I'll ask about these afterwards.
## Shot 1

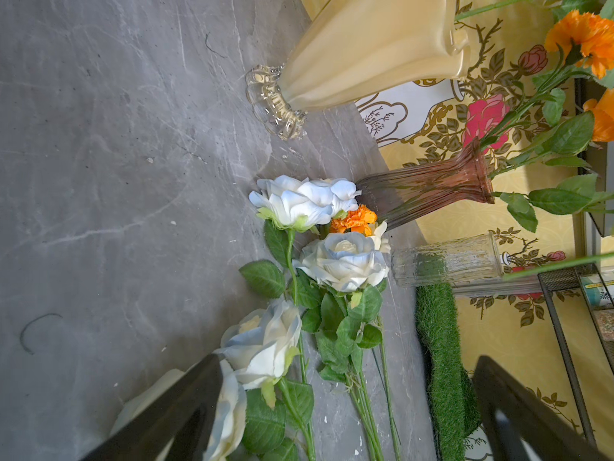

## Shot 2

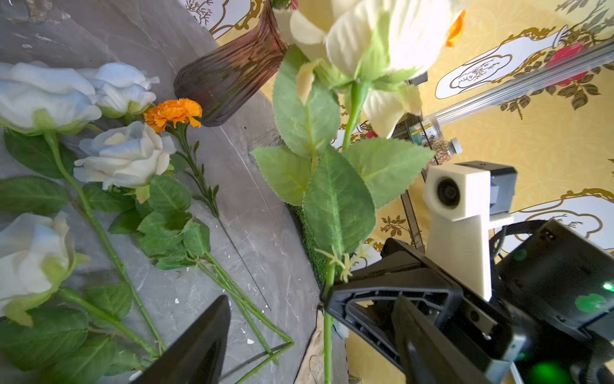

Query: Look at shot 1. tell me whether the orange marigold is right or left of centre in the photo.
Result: right
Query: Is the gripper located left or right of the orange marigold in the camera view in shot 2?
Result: right
